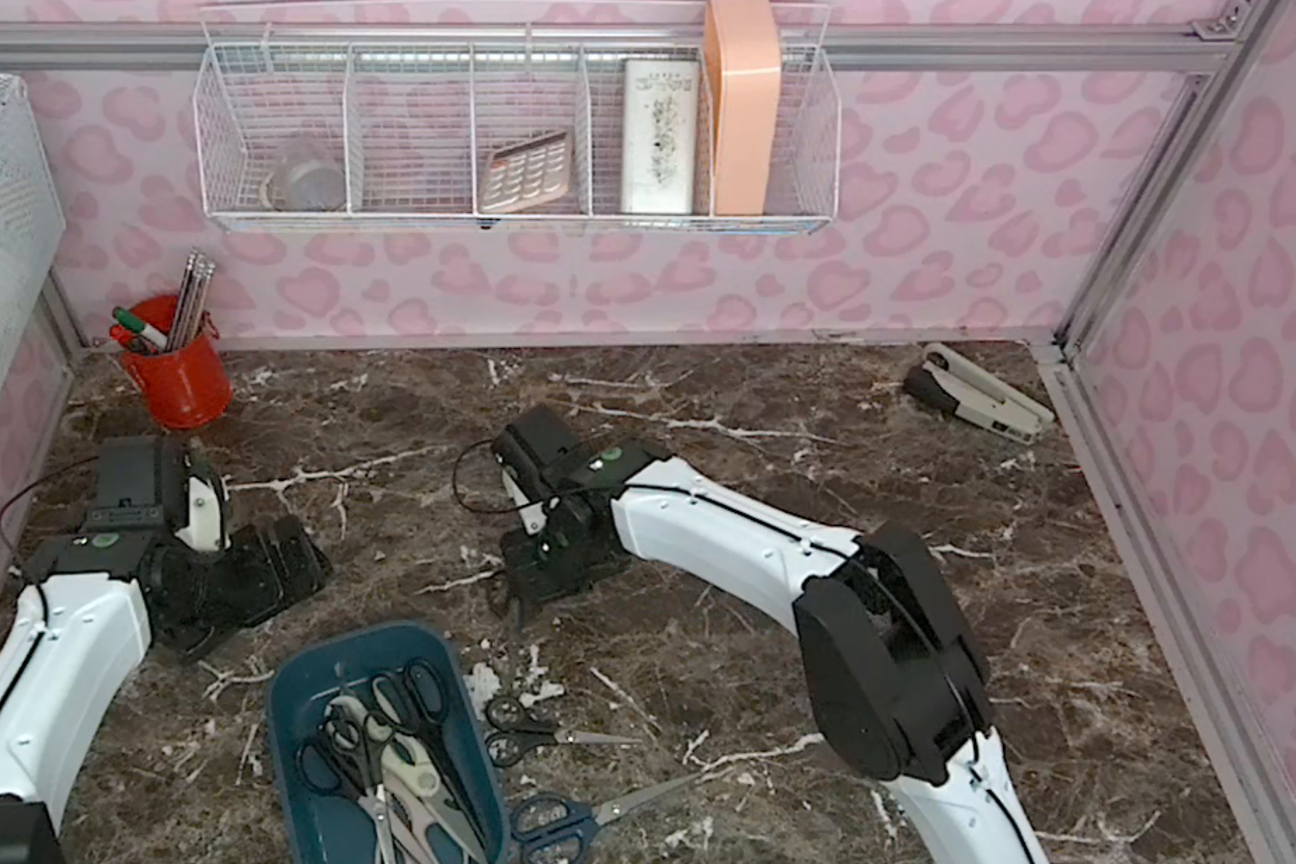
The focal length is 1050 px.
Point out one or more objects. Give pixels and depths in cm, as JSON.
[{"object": "black scissors", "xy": [413, 697], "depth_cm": 92.9}, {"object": "pink handled scissors", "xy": [441, 850], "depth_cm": 85.7}, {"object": "beige kitchen scissors", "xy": [396, 751], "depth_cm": 90.0}, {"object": "blue handled scissors", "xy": [550, 831], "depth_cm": 86.6}, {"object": "tape roll in basket", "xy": [298, 185], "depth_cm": 94.9}, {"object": "pink box in basket", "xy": [744, 34], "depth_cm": 83.2}]
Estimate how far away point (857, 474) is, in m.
1.113
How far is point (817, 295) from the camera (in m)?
1.231
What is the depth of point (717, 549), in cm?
67.9
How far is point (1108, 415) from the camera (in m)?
1.222
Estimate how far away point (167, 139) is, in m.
1.066
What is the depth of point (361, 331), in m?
1.269
